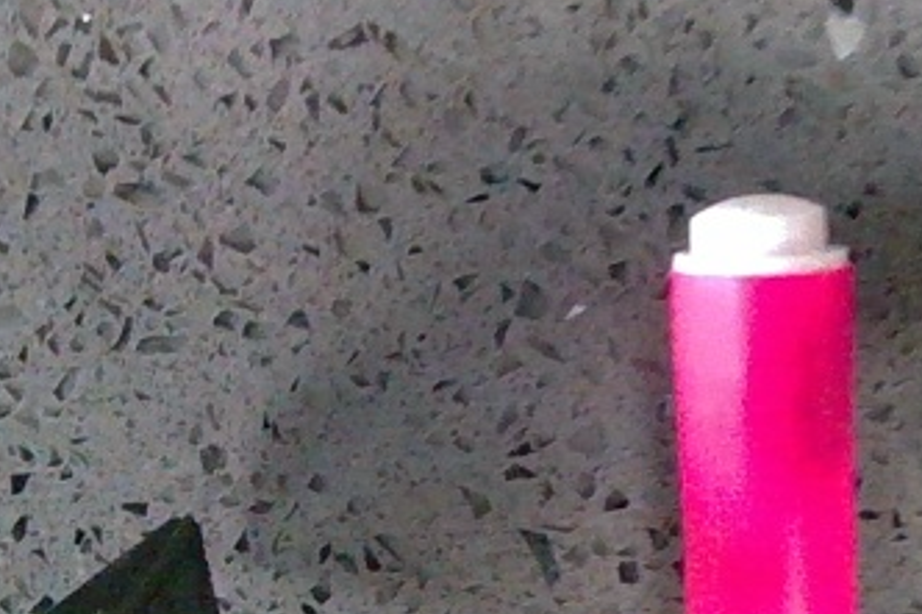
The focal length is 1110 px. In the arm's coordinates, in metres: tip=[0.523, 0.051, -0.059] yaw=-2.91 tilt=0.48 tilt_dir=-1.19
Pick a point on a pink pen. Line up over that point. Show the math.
Pink pen: pixel (767, 570)
Going straight down, the gripper lands at: (640, 543)
Offset right in the picture ~ 0.010 m
Offset up in the picture ~ 0.001 m
Picture right, in the arm's axes = (cos(yaw), sin(yaw)) = (cos(-2.91), sin(-2.91)) = (-0.973, -0.230)
Picture up, in the arm's axes = (-sin(yaw), cos(yaw)) = (0.230, -0.973)
Move = offset right * picture right + offset up * picture up = 0.010 * (-0.973, -0.230) + 0.001 * (0.230, -0.973) = (-0.010, -0.003) m
Goal = tip + move = (0.523, 0.051) + (-0.010, -0.003) = (0.513, 0.048) m
Distance to move = sqrt((-0.010)**2 + (-0.003)**2) = 0.010 m
Lined up before the move (within 0.02 m)? 0.010 < 0.02, so yes
